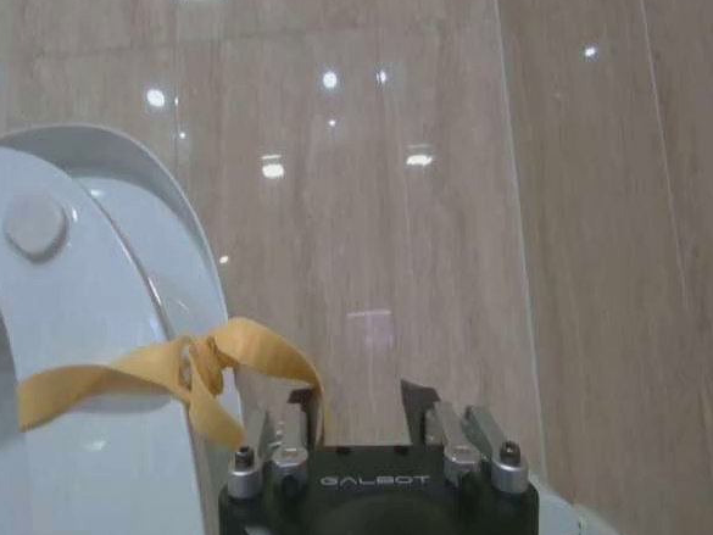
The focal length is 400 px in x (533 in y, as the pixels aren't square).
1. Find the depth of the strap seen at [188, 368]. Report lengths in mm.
~190 mm
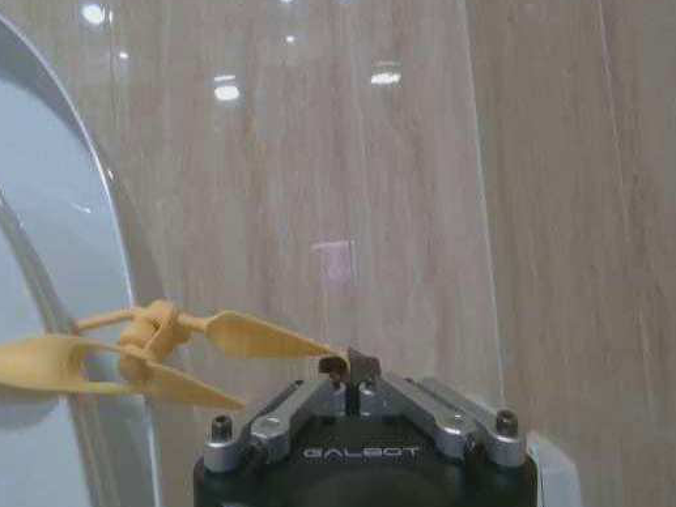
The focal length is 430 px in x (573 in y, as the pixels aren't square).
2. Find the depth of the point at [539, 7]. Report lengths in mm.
~410 mm
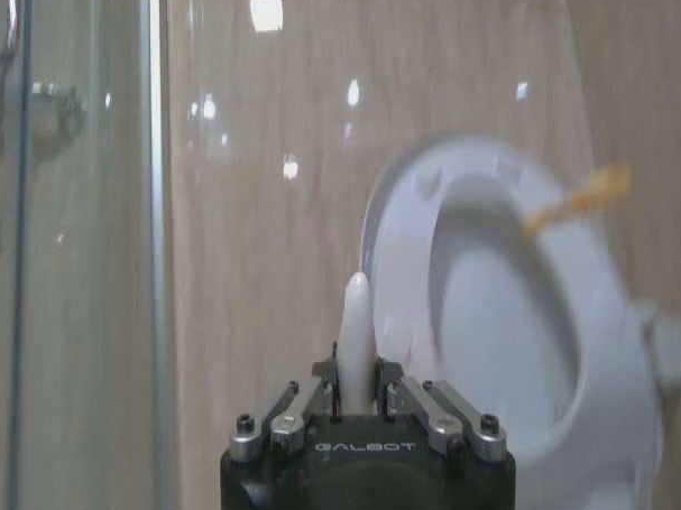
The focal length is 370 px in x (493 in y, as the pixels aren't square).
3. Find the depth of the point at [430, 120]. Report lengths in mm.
~934 mm
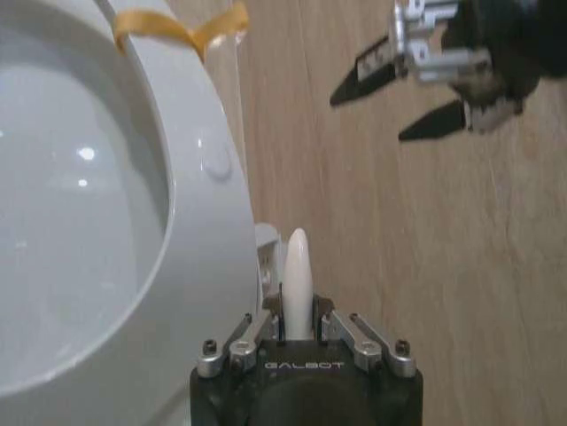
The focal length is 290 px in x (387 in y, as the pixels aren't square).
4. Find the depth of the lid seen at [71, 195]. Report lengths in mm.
~283 mm
